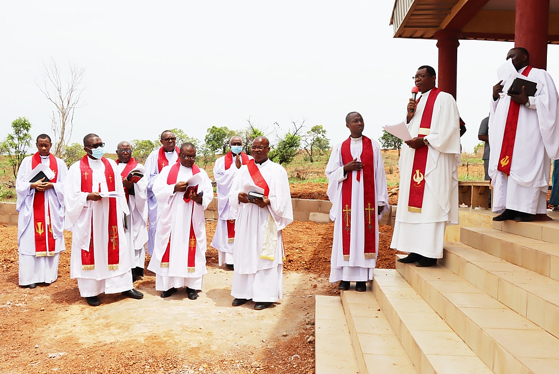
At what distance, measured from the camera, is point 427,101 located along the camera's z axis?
5344 millimetres

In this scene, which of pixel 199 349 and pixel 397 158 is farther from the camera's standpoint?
pixel 397 158

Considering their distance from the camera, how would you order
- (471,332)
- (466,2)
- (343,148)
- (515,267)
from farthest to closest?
(466,2) → (343,148) → (515,267) → (471,332)

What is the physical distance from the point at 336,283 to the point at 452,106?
131 inches

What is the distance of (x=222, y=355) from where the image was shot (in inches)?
181

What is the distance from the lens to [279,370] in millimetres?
4352

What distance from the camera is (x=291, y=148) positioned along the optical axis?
20641 mm

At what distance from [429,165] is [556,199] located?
2.33 meters

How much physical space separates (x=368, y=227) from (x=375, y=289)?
0.77 meters

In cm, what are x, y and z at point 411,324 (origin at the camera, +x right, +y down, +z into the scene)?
(105, 110, 380)

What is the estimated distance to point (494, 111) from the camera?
17.3 feet

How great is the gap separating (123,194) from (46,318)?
182cm

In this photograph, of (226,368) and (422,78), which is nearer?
(226,368)

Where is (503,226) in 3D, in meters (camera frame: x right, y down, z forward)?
(2.44, 0.44, 5.22)

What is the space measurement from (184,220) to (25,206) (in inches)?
108

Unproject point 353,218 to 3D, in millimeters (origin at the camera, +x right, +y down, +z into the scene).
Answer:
(908, 389, 5832)

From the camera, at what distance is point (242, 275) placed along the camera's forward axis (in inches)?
245

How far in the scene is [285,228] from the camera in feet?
37.9

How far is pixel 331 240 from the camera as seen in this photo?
1012cm

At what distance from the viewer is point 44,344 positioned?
16.4ft

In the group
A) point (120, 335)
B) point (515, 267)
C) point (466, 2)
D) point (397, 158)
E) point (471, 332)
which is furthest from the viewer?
point (397, 158)

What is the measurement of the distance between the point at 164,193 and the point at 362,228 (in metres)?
2.74
